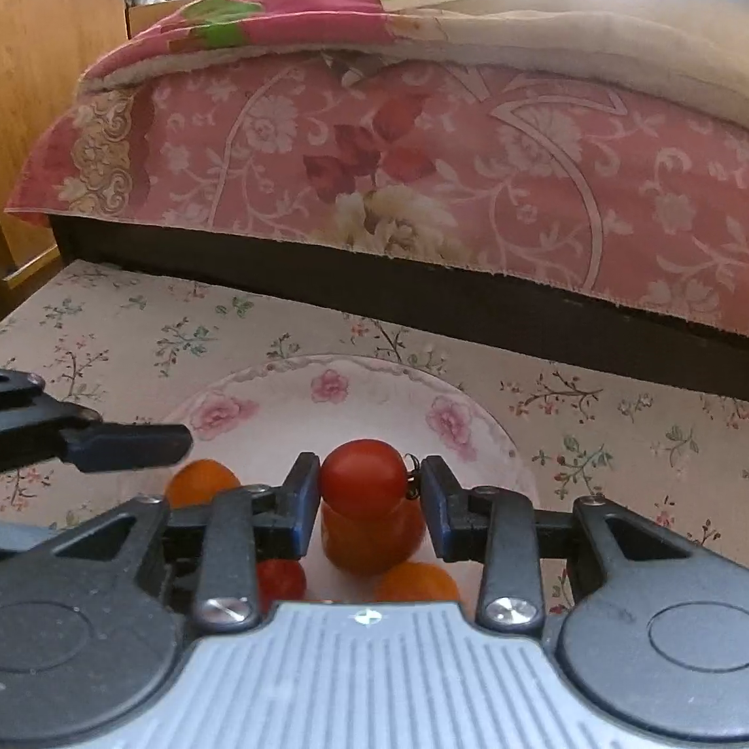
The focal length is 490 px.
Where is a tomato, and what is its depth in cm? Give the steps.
Location: (364, 472)
Edges: (363, 439), (363, 519)
Size in pixels = 519 - 439 = 80 px
True size ≈ 2.4 cm
Depth = focal length · true size / size in pixels = 490 · 2.4 / 80 = 14.7 cm
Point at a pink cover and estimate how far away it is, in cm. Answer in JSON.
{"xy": [592, 189], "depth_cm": 22.4}
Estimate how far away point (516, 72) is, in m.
0.224
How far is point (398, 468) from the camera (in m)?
0.139
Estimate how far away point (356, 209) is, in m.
0.277
